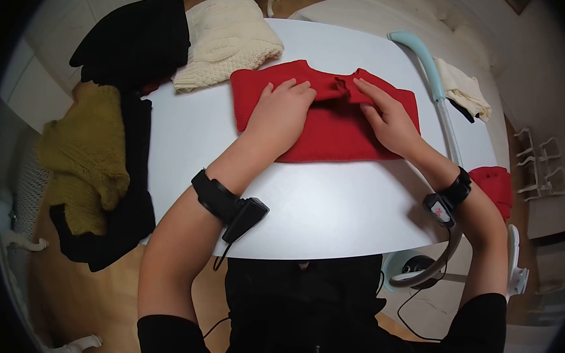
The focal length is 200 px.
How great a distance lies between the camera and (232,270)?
0.454 metres

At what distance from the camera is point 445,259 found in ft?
0.978

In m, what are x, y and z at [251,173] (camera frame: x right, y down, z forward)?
(-0.039, -0.004, 0.244)

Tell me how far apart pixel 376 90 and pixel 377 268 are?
44.6cm

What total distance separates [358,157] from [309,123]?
99 mm

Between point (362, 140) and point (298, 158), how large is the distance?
11.6 cm

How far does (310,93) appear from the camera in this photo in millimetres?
284

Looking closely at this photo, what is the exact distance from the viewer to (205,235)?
236 mm

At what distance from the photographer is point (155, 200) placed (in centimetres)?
28.6

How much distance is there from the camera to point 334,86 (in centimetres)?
32.9

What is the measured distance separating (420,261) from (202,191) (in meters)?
1.089

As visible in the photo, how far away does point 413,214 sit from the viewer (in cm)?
30.7

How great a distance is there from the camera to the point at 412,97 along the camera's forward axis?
35.0 centimetres

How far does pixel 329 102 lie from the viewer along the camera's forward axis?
347 millimetres

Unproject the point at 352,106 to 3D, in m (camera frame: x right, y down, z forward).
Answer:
(0.132, -0.134, 0.348)

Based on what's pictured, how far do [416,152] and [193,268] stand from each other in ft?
1.209

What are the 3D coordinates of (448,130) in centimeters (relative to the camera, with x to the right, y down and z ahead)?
(39.6, -11.3, 34.9)
